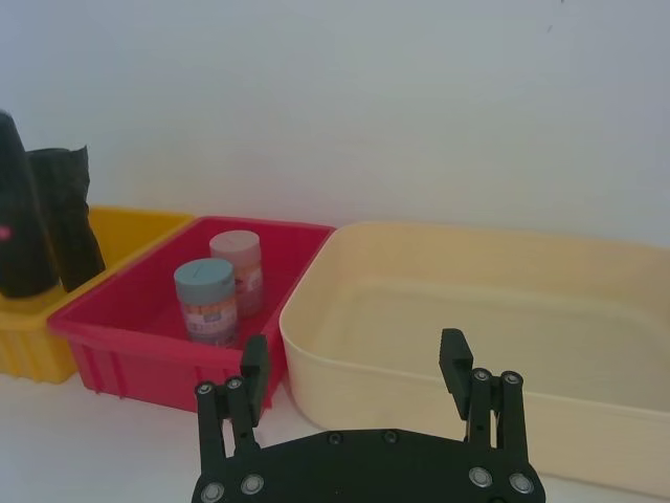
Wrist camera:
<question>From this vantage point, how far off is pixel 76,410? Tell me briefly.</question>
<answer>Its depth is about 319 millimeters.</answer>
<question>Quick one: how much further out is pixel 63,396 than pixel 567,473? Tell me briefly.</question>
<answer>That's about 80 millimeters.</answer>
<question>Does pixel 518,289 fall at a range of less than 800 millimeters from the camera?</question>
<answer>Yes</answer>
